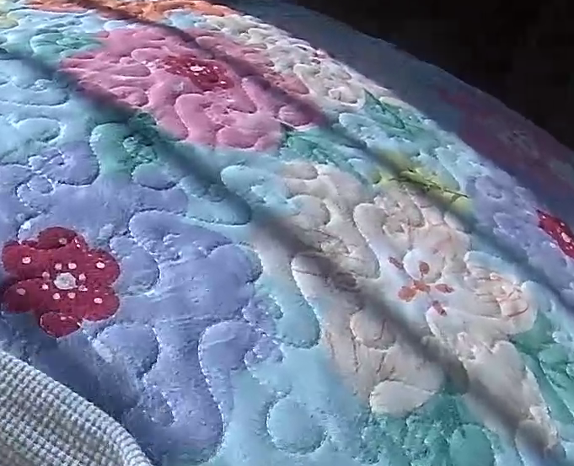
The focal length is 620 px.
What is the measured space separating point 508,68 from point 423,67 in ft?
0.981

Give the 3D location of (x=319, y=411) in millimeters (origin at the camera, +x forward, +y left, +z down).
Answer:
(206, -12, 59)

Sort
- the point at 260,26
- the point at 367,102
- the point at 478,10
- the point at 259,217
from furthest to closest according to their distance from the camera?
the point at 478,10
the point at 260,26
the point at 367,102
the point at 259,217

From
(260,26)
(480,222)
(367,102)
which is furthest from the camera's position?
(260,26)

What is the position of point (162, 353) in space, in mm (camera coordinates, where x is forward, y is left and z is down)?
(201, 41, 39)

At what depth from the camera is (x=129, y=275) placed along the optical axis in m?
0.224

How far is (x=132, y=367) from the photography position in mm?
192

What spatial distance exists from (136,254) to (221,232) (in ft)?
0.137

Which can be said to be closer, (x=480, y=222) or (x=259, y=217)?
(x=259, y=217)

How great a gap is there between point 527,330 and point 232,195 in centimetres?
15.6

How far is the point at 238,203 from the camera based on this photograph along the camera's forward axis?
285 mm

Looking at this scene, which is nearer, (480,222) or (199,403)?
(199,403)

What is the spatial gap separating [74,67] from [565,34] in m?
0.665

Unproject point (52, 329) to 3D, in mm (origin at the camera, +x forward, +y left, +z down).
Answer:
(193, 76, 30)

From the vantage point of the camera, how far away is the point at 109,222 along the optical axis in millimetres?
244

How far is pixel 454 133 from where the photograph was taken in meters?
0.463

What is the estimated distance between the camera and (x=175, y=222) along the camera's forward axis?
0.850ft

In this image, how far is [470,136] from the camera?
1.555ft

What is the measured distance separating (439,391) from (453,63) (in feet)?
2.284

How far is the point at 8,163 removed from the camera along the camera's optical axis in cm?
25.4

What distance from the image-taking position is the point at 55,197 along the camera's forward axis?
0.245 meters

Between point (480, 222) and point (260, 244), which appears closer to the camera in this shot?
point (260, 244)

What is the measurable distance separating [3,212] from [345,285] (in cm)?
14.2
